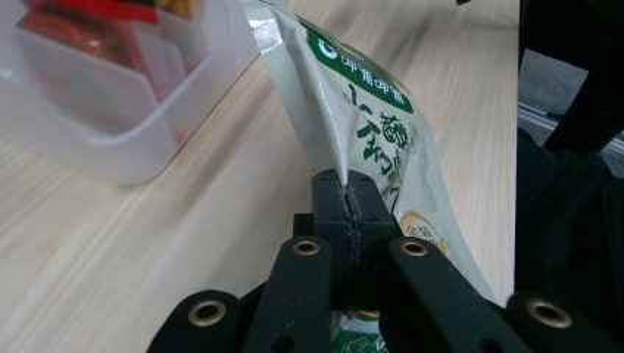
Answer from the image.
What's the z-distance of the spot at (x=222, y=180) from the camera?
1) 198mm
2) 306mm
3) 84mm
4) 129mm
1)
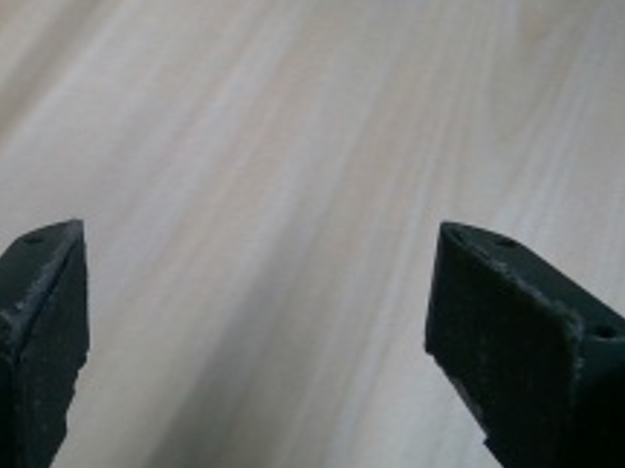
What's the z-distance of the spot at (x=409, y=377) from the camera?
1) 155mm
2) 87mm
1)
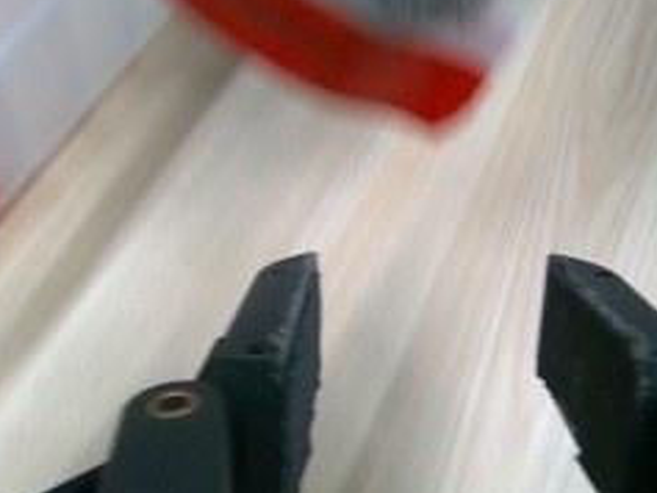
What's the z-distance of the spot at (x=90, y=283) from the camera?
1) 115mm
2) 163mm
2)
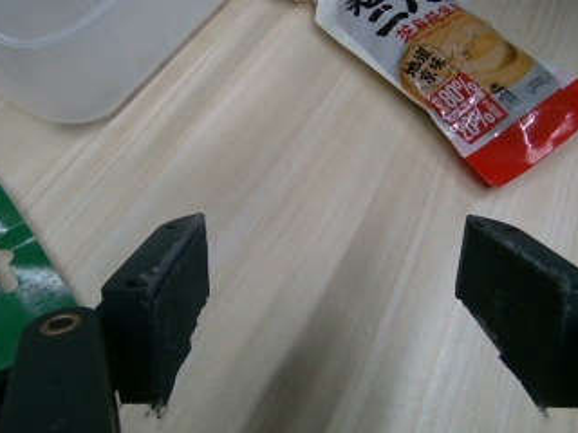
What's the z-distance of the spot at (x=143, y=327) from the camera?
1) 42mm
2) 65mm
2)
